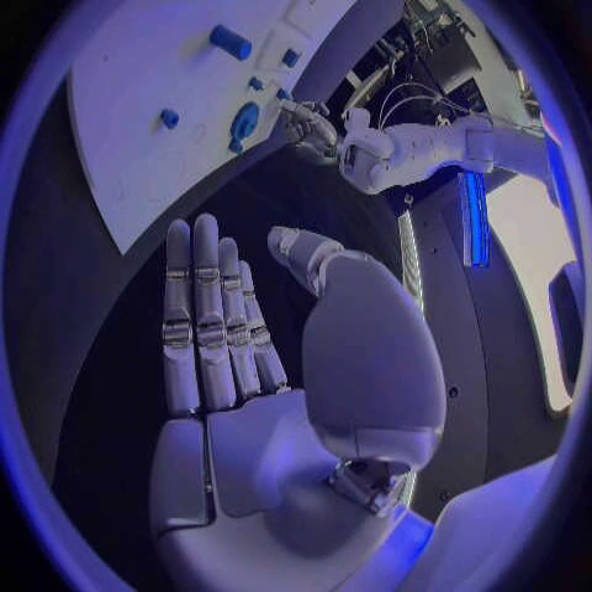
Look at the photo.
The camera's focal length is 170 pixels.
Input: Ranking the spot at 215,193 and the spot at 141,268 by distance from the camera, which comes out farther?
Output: spot at 215,193
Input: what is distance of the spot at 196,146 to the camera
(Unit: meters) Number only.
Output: 0.166
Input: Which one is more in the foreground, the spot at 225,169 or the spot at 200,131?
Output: spot at 200,131
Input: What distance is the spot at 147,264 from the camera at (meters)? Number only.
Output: 0.232
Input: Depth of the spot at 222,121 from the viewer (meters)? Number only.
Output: 0.174
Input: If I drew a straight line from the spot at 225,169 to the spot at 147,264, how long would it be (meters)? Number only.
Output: 0.231
